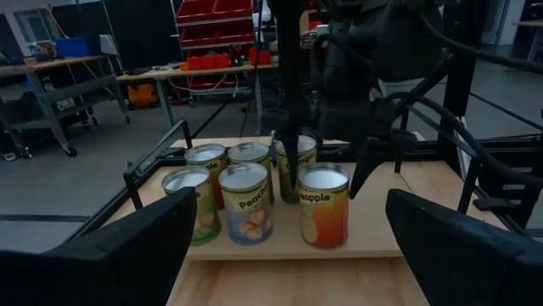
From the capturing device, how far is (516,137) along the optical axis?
0.62 meters

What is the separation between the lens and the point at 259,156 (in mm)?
417

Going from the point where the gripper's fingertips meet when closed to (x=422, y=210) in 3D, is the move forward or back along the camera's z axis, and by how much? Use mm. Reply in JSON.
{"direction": "back", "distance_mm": 22}

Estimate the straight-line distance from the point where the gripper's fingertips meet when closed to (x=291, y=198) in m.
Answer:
0.36

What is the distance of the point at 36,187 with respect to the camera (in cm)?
252.9

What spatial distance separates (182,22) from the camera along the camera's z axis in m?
3.95

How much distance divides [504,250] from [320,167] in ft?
1.03

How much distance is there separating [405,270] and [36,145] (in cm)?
435.4

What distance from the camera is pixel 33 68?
111.47 inches

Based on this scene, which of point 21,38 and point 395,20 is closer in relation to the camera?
point 395,20

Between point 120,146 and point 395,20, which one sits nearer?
point 395,20

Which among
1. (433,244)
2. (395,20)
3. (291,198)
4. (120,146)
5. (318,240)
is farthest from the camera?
(120,146)

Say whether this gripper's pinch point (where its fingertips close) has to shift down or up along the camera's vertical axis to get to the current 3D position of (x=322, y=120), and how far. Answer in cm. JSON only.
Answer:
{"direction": "up", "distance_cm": 5.5}

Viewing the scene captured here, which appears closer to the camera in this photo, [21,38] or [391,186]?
[391,186]

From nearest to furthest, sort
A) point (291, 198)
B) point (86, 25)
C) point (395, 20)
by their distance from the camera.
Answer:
point (395, 20), point (291, 198), point (86, 25)

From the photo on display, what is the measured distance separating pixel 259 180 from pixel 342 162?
1.180ft

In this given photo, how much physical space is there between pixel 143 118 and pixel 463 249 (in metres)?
4.66

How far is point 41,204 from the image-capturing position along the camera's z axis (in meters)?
2.27

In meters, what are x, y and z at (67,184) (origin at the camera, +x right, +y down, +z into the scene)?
(-1.929, 0.265, 2.547)

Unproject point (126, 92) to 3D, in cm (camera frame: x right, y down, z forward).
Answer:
(-253.9, -109.9, 473.1)

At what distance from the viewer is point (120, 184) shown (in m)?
2.44

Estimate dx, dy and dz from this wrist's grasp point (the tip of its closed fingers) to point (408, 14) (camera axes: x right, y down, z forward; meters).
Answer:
(0.099, -0.133, 0.111)

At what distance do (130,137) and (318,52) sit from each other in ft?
12.22

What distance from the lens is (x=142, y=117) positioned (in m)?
4.26

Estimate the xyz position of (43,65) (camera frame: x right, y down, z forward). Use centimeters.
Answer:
(-245.1, -96.7, 289.9)

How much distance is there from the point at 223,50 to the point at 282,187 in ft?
11.93

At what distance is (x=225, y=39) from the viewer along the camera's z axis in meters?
3.73
